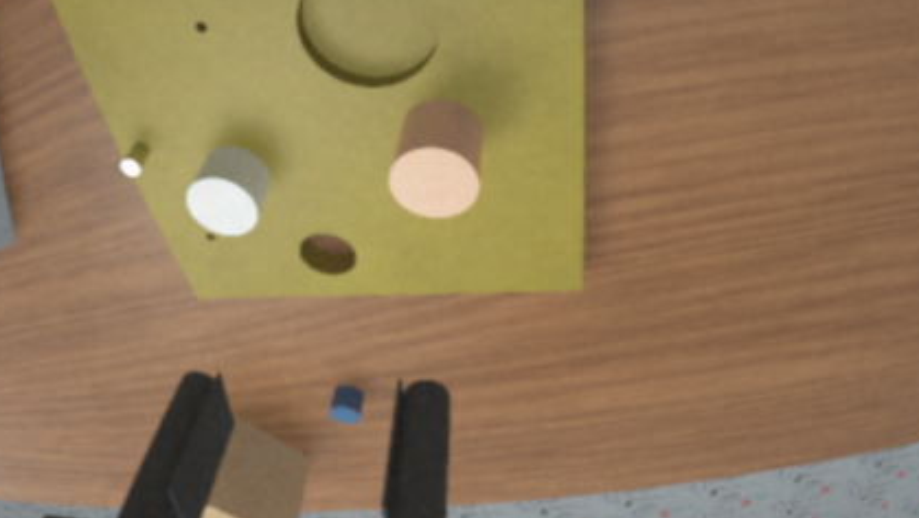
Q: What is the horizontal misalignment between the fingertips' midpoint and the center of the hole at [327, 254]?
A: 7.5 centimetres.
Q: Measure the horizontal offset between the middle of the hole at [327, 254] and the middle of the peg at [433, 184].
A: 7.4 centimetres.
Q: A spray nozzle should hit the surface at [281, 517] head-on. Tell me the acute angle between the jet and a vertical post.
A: 90°.
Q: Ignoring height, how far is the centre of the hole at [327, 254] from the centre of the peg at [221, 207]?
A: 4.8 centimetres.
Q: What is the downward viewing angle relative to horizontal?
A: 43°.
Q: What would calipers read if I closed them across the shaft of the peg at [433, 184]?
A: 2.6 centimetres.
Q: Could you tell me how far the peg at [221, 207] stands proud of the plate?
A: 1.7 centimetres.
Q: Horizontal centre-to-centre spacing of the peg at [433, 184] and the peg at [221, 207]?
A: 7.6 centimetres.
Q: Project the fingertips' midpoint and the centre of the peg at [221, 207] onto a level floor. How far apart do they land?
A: 6.5 centimetres.
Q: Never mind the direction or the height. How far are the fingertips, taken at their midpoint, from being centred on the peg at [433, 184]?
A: 2.0 centimetres.
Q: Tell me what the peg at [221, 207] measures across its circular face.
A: 2.5 centimetres.
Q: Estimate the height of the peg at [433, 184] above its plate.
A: 2.5 centimetres.
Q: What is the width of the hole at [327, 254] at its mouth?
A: 2.3 centimetres.
